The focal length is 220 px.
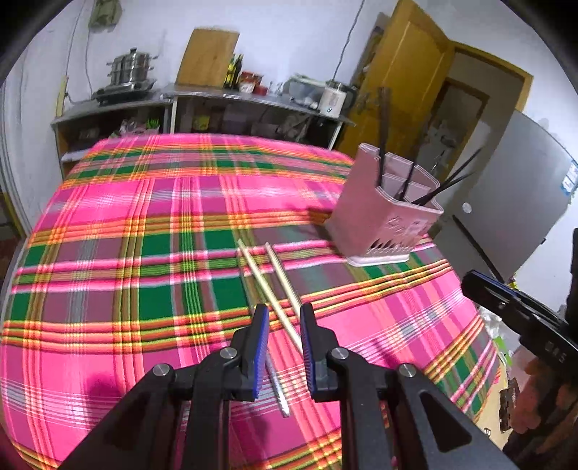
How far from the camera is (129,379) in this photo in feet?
0.419

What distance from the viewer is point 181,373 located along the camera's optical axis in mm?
67

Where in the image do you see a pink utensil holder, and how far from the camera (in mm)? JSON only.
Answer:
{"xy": [385, 217], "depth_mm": 247}

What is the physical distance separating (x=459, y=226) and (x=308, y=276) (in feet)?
3.759

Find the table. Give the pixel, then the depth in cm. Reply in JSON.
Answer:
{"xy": [108, 253], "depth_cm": 19.5}

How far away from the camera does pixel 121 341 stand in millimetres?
146

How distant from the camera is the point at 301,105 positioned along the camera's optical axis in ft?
3.892

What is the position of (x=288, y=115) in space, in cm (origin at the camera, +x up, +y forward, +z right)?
(98.8, 137.8, 1.7)

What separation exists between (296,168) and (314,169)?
2.18 inches

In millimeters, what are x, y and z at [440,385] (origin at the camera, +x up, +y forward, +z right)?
(-172, 198, 200)

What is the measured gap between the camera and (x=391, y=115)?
1354 mm

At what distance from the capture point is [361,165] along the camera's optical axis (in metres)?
0.262

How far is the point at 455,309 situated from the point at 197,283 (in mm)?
413

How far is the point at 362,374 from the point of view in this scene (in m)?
0.065

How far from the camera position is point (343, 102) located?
3.665 feet

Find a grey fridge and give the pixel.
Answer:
[520, 224]

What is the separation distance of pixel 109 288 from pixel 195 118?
1409mm

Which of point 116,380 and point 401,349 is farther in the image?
point 401,349

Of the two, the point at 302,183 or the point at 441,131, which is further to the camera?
the point at 441,131

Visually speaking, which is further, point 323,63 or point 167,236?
point 323,63
